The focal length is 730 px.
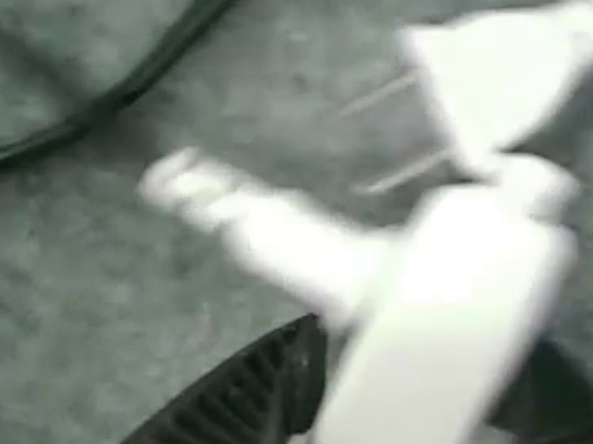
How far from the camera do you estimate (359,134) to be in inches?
4.85

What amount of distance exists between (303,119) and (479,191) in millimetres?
34

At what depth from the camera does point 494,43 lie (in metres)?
0.11

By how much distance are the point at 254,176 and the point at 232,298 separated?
0.02m

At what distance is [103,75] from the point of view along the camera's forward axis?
12.8cm

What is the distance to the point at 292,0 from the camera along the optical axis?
0.12 meters

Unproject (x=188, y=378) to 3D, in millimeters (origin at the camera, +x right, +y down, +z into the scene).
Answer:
(-19, 28, 137)

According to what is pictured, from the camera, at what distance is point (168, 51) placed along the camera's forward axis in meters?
0.12

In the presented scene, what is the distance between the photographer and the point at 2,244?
0.449ft

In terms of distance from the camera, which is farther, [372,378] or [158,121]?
[158,121]

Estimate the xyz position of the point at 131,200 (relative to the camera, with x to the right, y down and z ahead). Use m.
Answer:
(-0.028, -0.004, 0.132)

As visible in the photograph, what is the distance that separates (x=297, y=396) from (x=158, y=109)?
5.3 cm

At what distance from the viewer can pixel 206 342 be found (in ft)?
0.44

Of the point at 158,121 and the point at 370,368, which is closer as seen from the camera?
the point at 370,368

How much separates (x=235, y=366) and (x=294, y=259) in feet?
0.06

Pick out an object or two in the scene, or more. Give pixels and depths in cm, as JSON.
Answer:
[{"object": "white outlet socket block", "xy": [435, 337], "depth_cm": 10.4}, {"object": "white two-prong plug", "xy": [509, 80], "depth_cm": 10.7}]

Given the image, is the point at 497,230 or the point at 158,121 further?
the point at 158,121

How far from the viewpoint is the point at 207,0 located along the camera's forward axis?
121 mm
